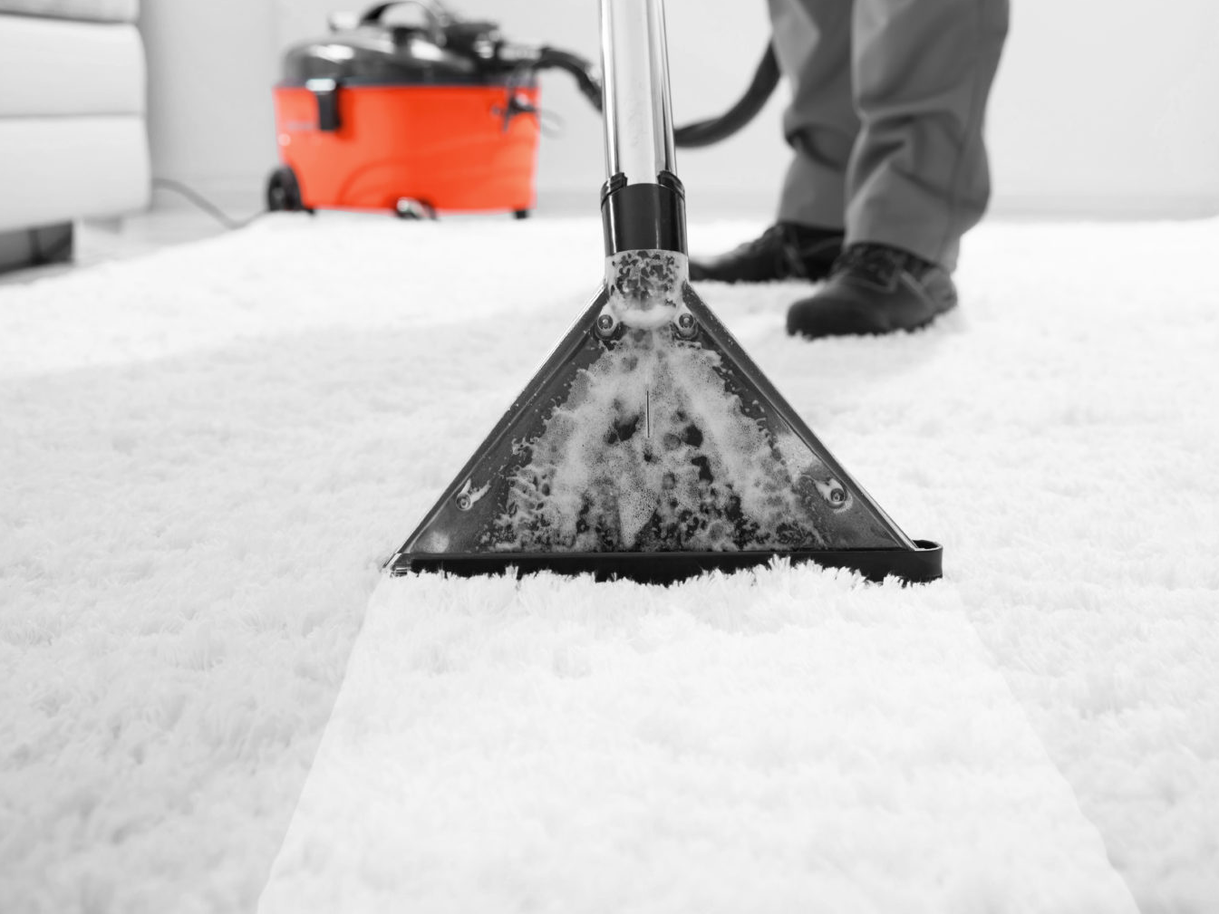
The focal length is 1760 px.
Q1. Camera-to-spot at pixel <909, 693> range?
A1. approx. 1.16m

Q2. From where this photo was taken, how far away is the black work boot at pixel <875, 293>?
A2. approx. 1.77m

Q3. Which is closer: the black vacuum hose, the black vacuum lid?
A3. the black vacuum hose

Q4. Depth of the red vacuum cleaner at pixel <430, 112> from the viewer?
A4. approx. 2.80m

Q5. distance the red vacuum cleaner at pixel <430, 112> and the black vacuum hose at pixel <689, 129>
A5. approx. 0.74m

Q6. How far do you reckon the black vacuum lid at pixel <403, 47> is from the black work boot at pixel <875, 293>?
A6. approx. 1.25m

